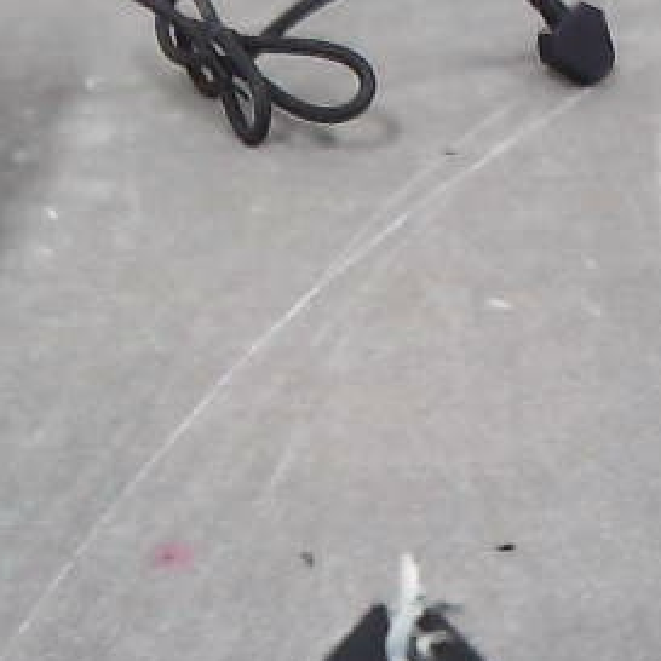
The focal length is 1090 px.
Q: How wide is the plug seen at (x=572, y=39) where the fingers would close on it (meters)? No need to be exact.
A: It's about 0.04 meters across.
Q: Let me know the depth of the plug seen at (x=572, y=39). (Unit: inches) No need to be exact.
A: 21 inches from the camera.
